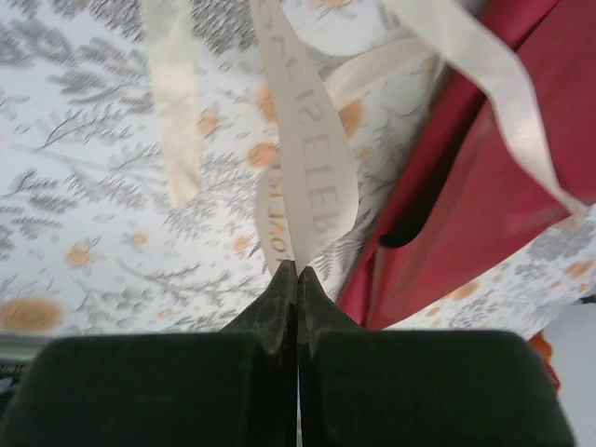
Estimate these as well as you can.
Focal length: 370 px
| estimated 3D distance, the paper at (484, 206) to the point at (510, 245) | 10.3 cm |
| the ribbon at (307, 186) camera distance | 12.5 cm |
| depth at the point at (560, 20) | 22.1 cm |
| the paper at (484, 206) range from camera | 32.6 cm |
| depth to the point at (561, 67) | 24.9 cm |
